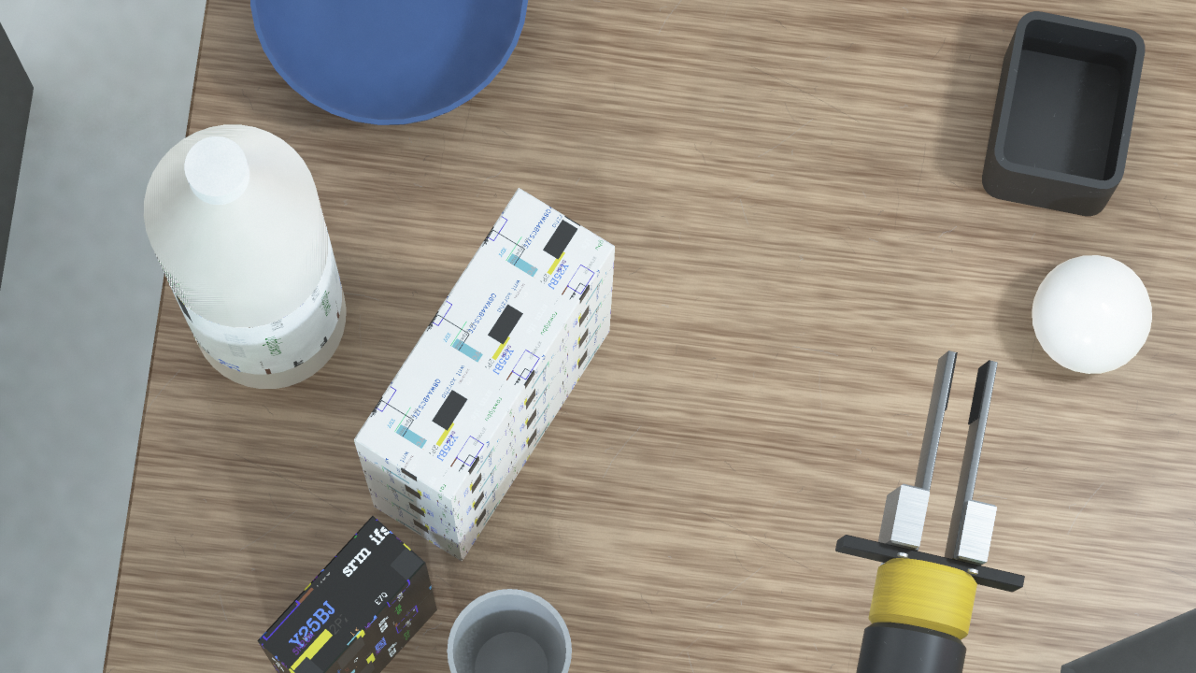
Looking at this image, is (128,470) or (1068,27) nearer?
(1068,27)

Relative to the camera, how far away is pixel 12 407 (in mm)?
2725

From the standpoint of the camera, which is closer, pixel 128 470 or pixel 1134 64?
pixel 1134 64

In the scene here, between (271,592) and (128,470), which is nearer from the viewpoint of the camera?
(271,592)

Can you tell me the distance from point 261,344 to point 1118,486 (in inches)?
19.38

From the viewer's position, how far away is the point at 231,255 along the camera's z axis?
1.698 m

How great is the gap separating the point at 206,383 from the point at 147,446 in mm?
49

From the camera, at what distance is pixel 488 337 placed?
5.744 feet

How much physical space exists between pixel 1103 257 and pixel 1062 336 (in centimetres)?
5.3

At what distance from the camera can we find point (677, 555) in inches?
75.87

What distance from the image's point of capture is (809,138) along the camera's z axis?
1982mm

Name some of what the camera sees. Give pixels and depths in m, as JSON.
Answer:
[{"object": "ball", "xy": [1091, 314], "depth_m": 1.893}, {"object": "box", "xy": [489, 374], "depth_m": 1.747}]

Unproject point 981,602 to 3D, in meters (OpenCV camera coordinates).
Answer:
(0.215, 0.149, 1.923)

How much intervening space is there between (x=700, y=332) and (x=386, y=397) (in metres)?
0.272

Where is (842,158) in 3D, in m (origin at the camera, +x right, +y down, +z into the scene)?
(0.141, -0.103, 1.980)

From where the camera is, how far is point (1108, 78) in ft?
6.525

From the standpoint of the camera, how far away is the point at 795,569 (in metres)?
1.926

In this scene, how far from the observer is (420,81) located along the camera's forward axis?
1.981 meters
